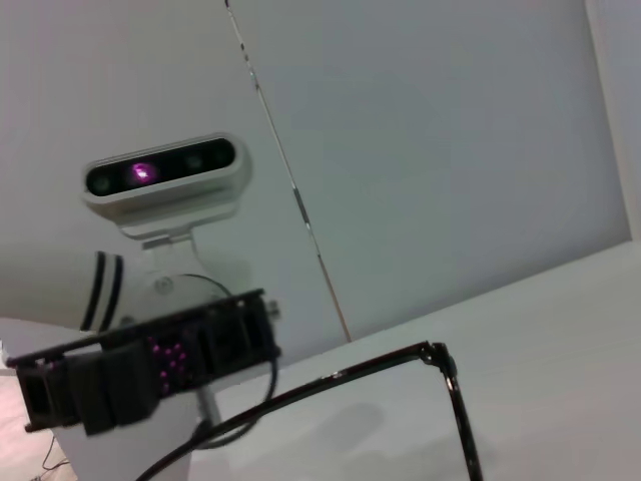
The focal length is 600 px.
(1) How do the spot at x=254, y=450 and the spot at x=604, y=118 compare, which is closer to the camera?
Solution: spot at x=254, y=450
